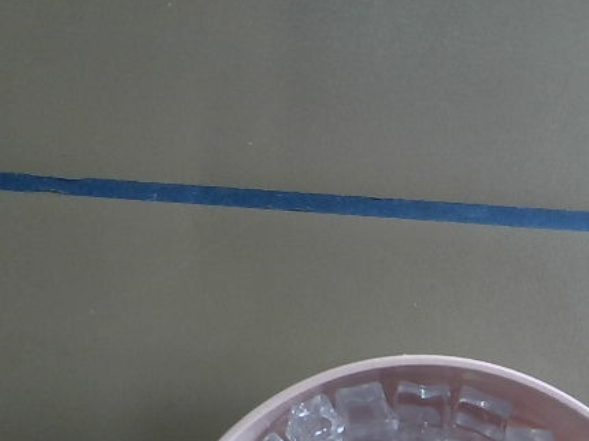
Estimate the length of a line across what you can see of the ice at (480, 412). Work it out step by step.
Real size ≈ 2.2 cm
Edge pixels: (456, 403), (505, 423)
Apparent size = √((505 - 456)² + (423 - 403)²) = 53 px
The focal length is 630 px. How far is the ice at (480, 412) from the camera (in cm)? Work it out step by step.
Depth = focal length · real size / apparent size = 630 · 2.2 / 53 = 26.2 cm
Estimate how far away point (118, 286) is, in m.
0.334
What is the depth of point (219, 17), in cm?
33.8
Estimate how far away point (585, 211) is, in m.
0.319
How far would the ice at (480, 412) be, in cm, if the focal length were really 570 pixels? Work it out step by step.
Depth = focal length · real size / apparent size = 570 · 2.2 / 53 = 23.7 cm
